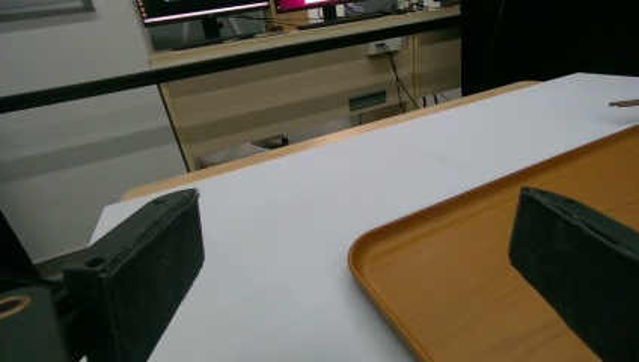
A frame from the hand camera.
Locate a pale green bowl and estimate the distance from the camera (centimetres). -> Not in the image.
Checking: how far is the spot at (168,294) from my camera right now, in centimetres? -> Approx. 7.4 cm.
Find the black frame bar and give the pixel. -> (226,64)
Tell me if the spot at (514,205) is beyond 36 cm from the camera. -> No.
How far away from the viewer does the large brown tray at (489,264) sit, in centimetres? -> Approx. 20.8 cm.
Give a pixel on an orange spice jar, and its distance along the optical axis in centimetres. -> Orange spice jar not visible.
